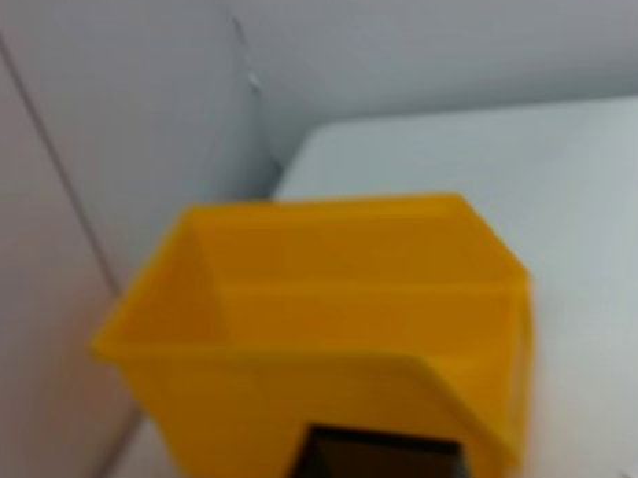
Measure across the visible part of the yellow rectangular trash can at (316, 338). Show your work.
Real span ≈ 24.5 cm
Edge pixels: (101, 330), (531, 347)
Span in pixels = sqrt((531 - 101)^2 + (347 - 330)^2) = 430 px
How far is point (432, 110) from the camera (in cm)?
87.4
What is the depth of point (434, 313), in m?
0.525
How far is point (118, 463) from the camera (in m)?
0.547
